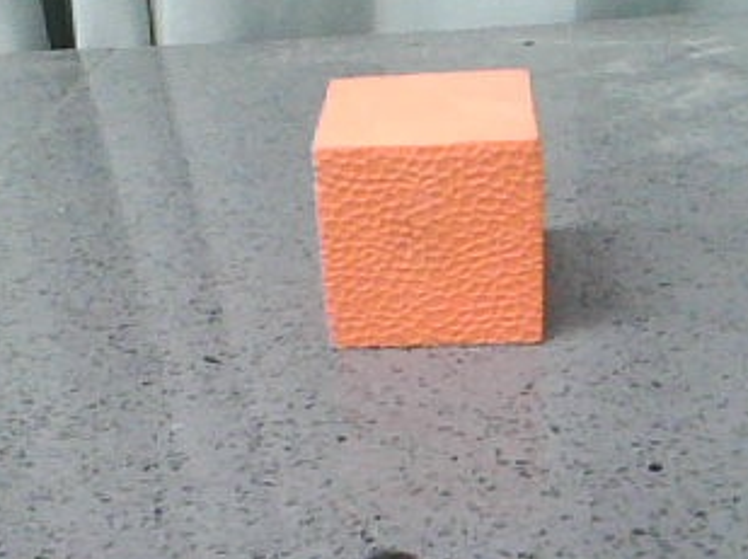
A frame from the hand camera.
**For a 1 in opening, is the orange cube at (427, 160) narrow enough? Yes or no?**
no

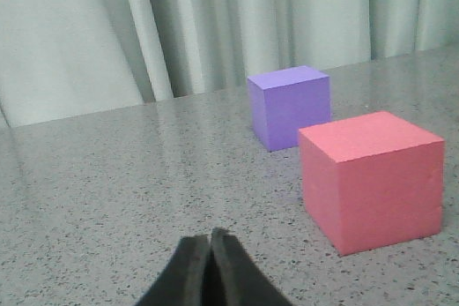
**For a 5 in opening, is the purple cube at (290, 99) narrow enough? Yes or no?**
yes

